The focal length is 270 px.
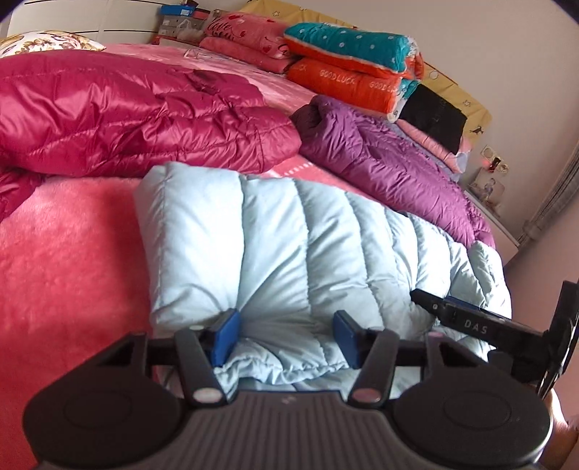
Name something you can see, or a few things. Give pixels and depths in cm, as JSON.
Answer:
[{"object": "pink bed cover", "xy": [65, 271], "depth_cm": 12.1}]

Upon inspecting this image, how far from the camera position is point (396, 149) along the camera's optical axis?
463 millimetres

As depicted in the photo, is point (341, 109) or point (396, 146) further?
point (396, 146)

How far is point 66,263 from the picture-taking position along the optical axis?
125 millimetres

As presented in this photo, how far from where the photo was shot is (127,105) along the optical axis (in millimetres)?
151

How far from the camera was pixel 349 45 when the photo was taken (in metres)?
0.95

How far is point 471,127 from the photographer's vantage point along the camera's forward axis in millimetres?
1287

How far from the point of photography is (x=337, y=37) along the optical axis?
962 mm

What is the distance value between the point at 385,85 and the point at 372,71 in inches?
3.53

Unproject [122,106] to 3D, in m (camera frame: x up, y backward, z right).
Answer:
(0.108, -0.148, -0.120)

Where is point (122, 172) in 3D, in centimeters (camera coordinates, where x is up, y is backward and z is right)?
(7.1, -19.4, -14.1)

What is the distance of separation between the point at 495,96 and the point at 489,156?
0.44 m

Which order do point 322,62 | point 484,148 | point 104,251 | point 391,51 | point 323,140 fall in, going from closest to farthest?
1. point 104,251
2. point 323,140
3. point 391,51
4. point 322,62
5. point 484,148

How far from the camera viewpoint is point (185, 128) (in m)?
0.20

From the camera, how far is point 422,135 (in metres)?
1.17

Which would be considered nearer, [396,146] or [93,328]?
[93,328]

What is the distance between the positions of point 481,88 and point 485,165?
1.815 ft

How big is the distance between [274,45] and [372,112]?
0.64 meters
